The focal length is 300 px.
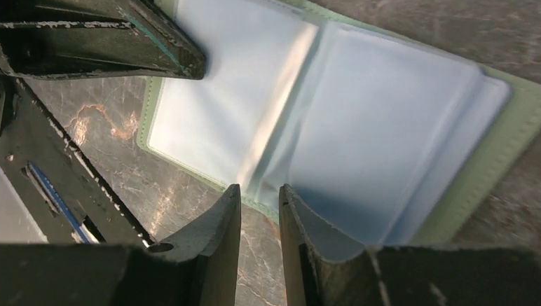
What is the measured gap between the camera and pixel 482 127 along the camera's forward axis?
112mm

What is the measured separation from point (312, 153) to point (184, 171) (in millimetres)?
92

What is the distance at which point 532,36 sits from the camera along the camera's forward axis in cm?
10.3

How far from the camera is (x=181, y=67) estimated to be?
141mm

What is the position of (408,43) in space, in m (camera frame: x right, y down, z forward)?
(0.054, -0.043, 0.120)

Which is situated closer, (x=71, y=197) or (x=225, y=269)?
(x=225, y=269)

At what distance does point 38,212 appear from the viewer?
304 millimetres

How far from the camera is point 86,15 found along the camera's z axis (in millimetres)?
122

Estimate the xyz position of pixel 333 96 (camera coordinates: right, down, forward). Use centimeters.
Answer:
(2.8, -2.5, 13.5)

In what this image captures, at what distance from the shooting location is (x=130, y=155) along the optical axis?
22.2 centimetres

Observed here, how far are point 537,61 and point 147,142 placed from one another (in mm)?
202

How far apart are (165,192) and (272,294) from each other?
0.319ft

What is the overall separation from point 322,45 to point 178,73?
68mm

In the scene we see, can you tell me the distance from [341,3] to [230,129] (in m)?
0.080

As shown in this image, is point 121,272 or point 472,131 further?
point 472,131

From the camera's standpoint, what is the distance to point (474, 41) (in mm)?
111

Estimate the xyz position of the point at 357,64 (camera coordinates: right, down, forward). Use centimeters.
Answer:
(3.6, -3.7, 12.8)

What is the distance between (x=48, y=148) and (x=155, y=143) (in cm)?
16.3

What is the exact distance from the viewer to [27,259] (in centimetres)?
3.2

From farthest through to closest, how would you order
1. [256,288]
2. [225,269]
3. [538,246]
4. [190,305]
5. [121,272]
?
[256,288], [538,246], [225,269], [190,305], [121,272]

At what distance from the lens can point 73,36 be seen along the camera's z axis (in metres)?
0.127

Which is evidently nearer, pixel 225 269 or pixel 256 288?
pixel 225 269

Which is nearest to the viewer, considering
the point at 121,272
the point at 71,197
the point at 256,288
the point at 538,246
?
the point at 121,272
